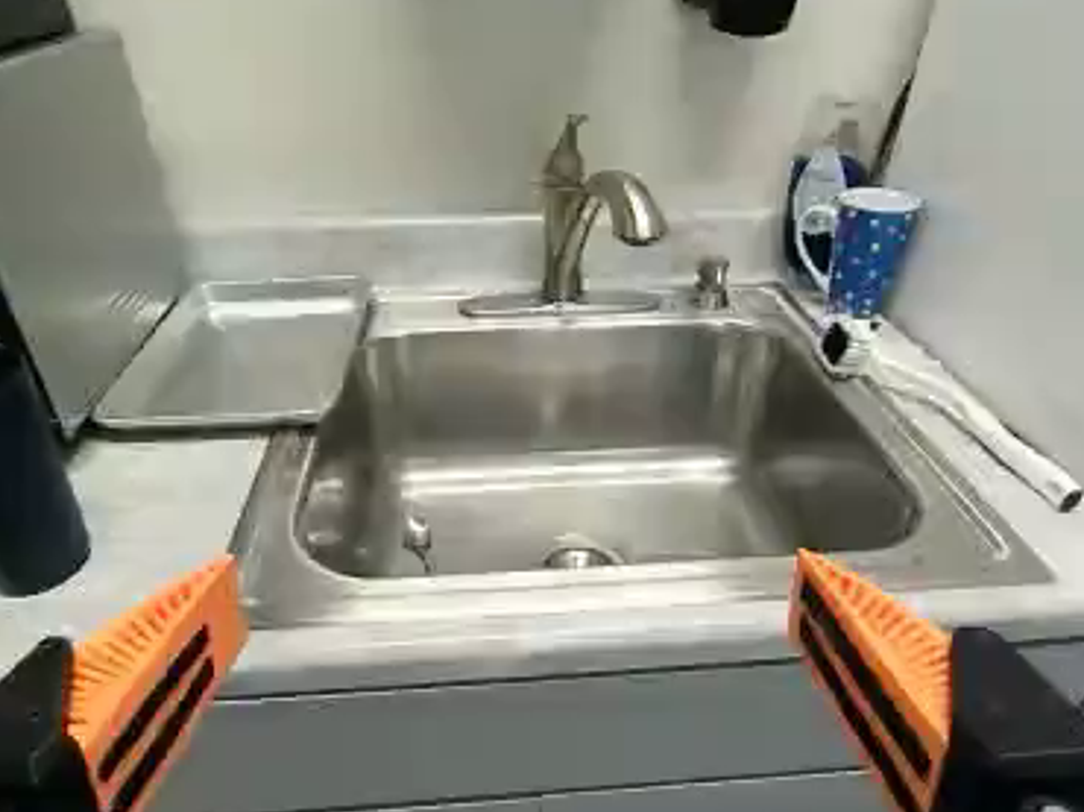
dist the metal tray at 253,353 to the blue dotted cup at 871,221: 73.6 cm
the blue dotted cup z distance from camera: 81.3 cm
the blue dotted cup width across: 13.2 cm
